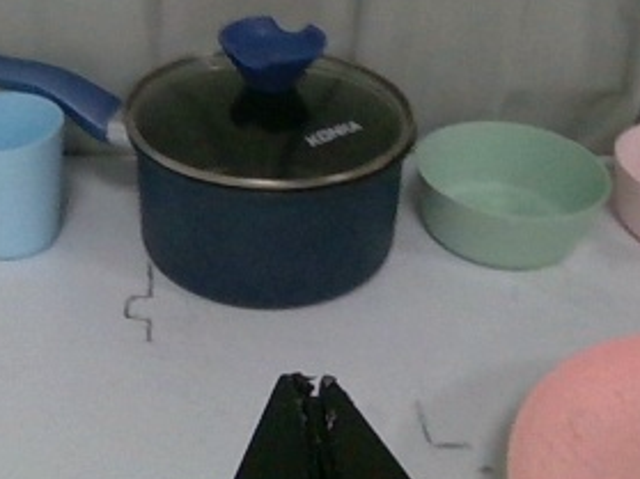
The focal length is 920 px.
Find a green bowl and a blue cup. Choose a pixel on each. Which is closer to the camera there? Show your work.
Green bowl: pixel (514, 193), depth ≈ 61.6 cm
Blue cup: pixel (1, 182), depth ≈ 52.2 cm
Comparison: 52.2 < 61.6
Answer: blue cup
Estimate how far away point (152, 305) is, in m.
0.53
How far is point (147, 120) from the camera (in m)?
0.52
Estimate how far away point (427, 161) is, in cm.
60.7
